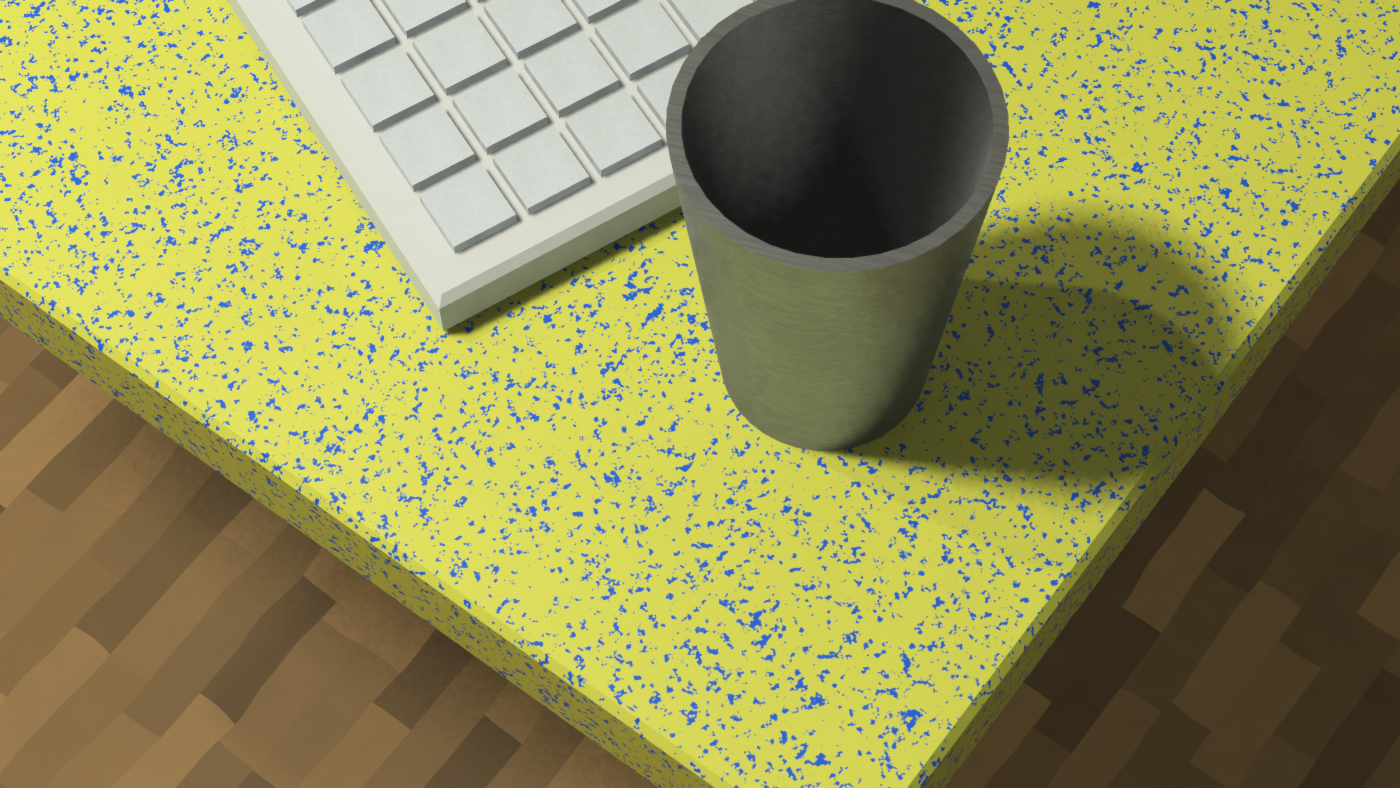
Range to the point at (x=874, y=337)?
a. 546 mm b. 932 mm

a

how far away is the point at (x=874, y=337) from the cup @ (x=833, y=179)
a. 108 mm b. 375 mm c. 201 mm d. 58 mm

d

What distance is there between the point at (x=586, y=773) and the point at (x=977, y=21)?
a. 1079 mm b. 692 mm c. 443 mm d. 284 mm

b

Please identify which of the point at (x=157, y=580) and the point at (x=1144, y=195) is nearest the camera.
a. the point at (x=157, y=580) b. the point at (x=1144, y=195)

b

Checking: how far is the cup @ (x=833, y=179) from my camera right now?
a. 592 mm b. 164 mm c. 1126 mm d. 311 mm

a

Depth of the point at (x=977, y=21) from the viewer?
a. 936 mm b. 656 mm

b

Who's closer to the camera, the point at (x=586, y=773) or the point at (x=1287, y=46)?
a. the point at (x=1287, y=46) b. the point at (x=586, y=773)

a

